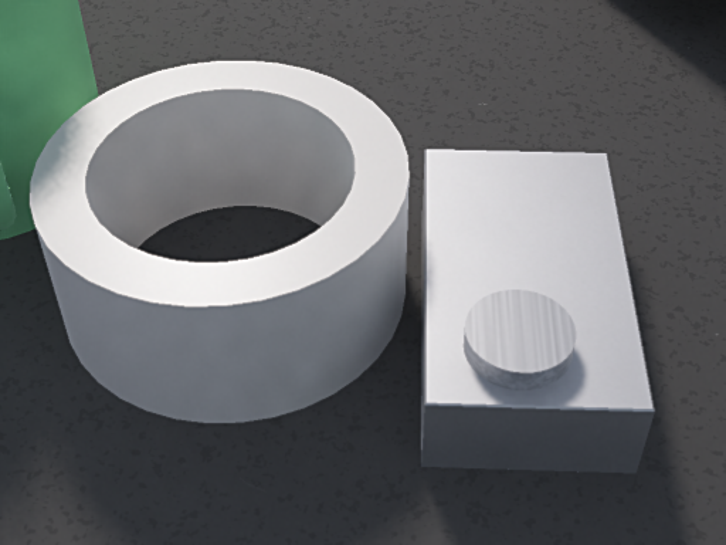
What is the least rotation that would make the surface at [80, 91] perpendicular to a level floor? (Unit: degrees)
around 0 degrees
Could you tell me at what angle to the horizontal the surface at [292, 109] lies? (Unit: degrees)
around 90 degrees
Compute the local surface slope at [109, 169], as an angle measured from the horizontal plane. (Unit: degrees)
around 90 degrees
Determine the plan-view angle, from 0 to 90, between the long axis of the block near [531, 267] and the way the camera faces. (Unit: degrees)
around 3 degrees
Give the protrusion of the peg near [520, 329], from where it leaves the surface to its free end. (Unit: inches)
around 0.3 in
